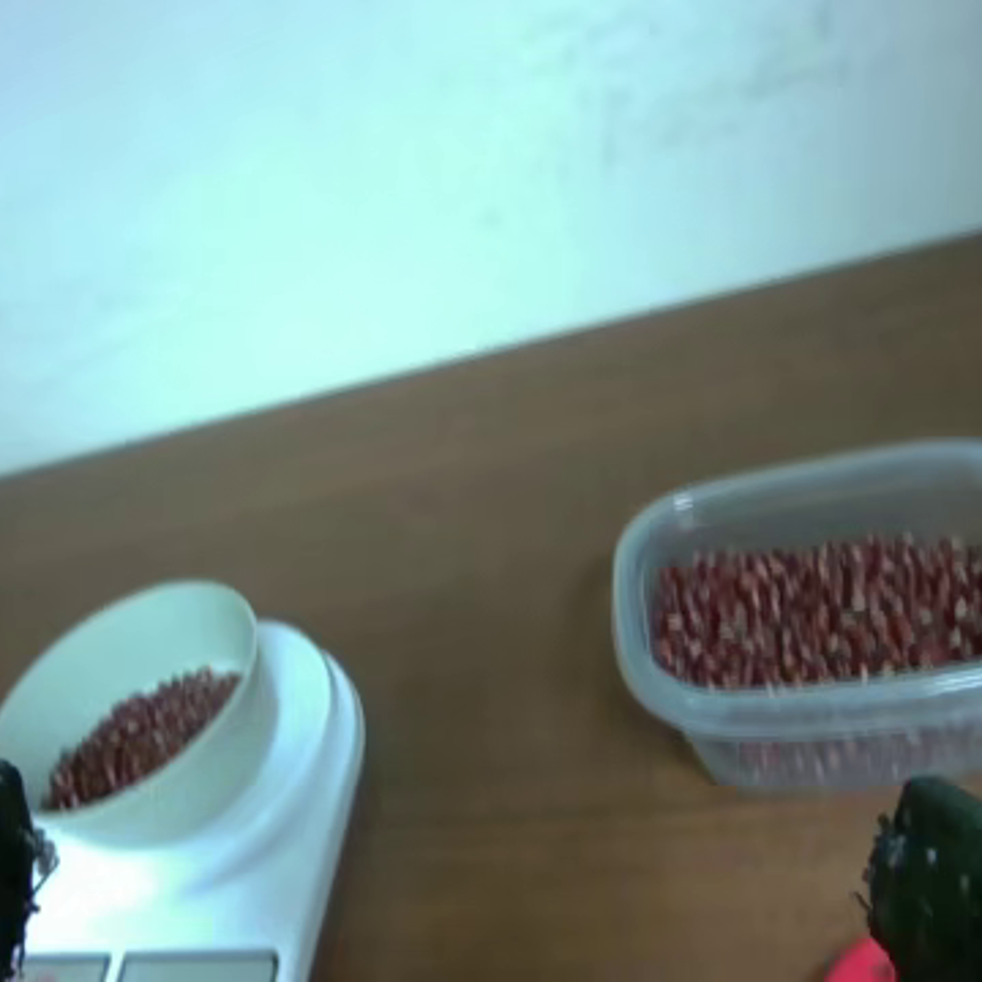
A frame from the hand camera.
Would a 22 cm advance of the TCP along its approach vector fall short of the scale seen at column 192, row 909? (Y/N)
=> N.
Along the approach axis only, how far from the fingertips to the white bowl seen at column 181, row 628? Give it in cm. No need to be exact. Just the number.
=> 27
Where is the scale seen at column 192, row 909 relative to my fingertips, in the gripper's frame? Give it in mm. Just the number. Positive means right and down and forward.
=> [-107, 218, 170]
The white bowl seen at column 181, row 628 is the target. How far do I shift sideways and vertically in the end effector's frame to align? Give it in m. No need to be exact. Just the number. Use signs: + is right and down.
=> [-0.13, 0.16]
